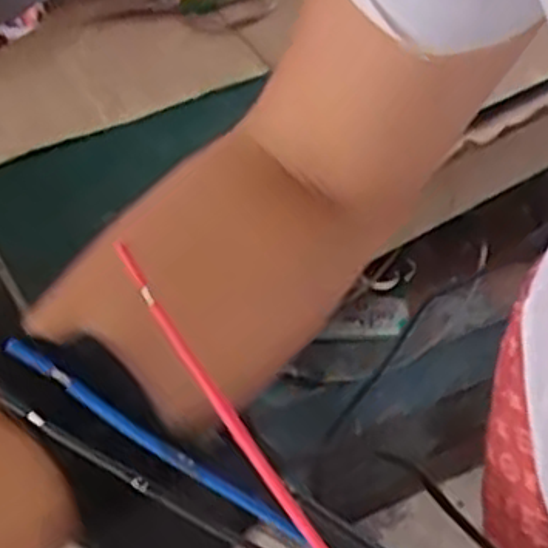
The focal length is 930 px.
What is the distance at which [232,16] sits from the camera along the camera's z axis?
98.5cm

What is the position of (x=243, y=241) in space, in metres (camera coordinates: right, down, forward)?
(-0.010, -0.011, 0.328)

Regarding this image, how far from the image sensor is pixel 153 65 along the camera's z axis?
93.2cm

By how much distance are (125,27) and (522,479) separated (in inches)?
25.87

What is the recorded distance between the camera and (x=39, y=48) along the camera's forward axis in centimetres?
97.6

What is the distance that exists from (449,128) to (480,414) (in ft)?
3.45

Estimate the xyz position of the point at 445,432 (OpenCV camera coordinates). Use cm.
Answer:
(25.0, 23.2, 132.7)

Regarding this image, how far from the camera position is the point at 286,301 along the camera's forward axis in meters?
0.34

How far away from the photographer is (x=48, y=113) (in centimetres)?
88.7

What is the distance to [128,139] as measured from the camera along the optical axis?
0.89 metres

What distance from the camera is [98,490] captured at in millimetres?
289

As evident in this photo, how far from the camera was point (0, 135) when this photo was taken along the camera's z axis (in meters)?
0.87

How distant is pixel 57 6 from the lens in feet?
3.32

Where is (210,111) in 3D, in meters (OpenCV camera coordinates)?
(-0.059, -0.155, 0.908)
